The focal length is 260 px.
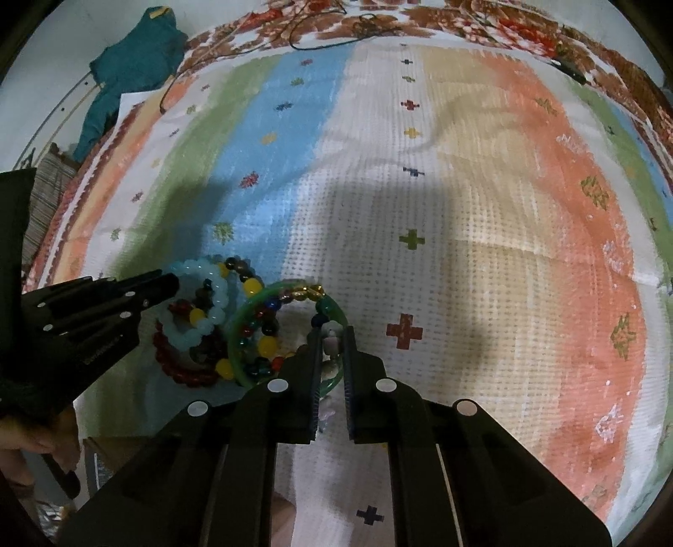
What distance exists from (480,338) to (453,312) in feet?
0.075

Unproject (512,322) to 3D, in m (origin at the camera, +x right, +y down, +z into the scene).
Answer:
(0.104, 0.028, 0.126)

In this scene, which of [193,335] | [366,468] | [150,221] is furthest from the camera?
[150,221]

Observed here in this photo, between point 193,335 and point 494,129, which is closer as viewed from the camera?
point 193,335

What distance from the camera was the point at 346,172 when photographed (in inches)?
7.30

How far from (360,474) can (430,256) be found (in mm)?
136

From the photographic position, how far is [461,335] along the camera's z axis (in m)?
0.131

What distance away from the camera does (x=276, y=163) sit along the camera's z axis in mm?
210

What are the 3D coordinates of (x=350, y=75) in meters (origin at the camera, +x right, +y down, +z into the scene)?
(0.018, -0.247, 0.251)

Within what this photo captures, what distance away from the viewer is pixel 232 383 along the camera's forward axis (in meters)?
0.150

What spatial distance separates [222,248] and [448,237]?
0.163m

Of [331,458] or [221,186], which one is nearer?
[331,458]

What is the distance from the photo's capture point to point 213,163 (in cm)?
23.3

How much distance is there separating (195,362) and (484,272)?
7.96 inches

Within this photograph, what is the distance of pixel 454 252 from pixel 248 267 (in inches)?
5.43

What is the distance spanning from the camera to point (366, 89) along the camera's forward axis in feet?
0.765

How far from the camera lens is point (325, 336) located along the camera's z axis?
11.6 cm

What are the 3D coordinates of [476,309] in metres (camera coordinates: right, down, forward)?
(0.081, 0.020, 0.134)

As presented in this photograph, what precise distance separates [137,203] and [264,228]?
211mm

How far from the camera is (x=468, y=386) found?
0.393 ft

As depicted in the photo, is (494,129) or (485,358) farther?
(494,129)

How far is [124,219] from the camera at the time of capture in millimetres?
239

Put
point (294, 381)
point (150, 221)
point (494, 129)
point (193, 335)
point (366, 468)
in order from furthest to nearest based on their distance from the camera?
1. point (150, 221)
2. point (494, 129)
3. point (193, 335)
4. point (366, 468)
5. point (294, 381)
